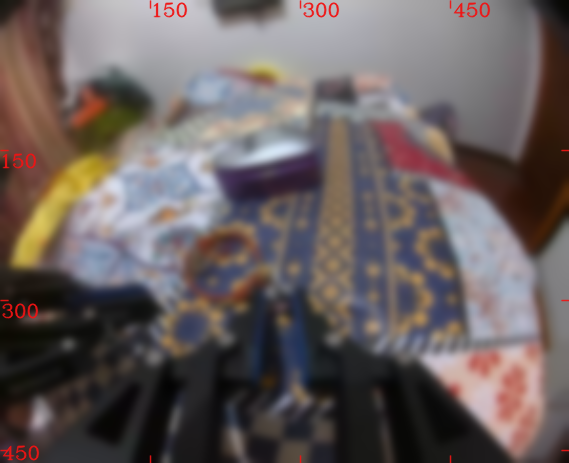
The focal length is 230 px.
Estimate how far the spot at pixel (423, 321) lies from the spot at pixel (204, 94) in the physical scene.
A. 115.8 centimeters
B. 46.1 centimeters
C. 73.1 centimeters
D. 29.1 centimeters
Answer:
C
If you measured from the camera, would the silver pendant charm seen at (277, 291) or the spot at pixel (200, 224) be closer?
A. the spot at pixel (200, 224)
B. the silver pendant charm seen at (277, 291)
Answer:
B
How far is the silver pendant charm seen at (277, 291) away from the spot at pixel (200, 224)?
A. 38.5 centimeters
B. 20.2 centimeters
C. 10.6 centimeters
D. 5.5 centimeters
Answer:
C
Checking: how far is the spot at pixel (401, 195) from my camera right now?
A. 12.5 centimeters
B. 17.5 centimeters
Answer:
B
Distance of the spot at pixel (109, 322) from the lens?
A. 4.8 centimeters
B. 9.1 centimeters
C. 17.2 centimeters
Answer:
B
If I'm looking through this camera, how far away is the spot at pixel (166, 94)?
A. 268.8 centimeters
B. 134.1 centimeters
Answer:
B
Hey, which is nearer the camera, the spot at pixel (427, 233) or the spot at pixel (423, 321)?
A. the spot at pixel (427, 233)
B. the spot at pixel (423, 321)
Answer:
B
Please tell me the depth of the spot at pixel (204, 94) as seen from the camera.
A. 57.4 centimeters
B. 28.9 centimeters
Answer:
A
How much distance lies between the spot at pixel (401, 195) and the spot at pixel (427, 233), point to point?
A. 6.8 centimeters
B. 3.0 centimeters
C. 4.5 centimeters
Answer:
C
